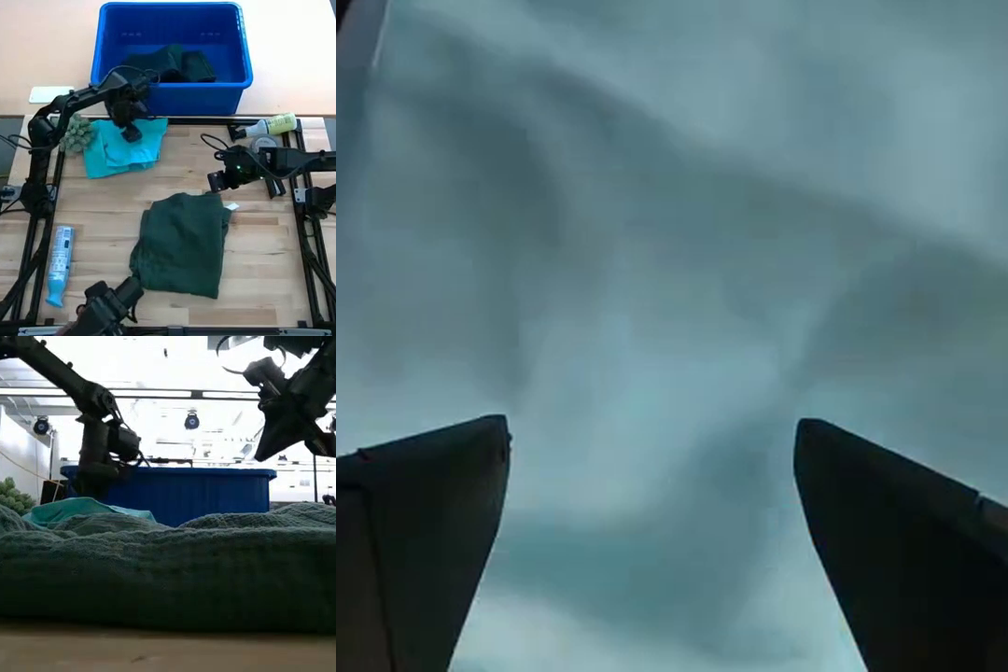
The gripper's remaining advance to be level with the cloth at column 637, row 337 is 6.7 cm.
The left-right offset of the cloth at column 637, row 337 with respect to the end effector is 0.1 cm left.
